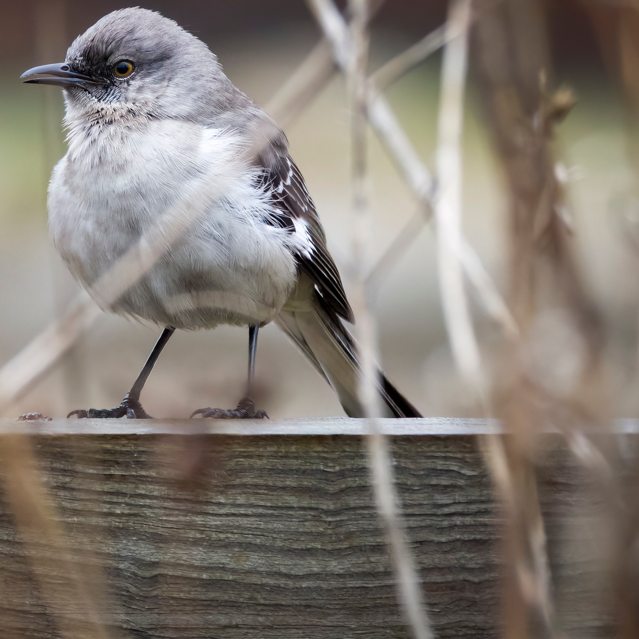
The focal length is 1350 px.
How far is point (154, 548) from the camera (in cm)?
25.3
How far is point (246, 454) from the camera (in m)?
0.257
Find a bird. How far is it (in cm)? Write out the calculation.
Position in the image: (235, 236)
Edges: (78, 37), (353, 416)
Span in the image = sqrt((353 - 78)^2 + (416 - 37)^2) = 468 px
True span ≈ 12.0 cm
Depth = focal length * true span / span in the image = 1350 * 12.0 / 468 = 34.6 cm
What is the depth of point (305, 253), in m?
0.359
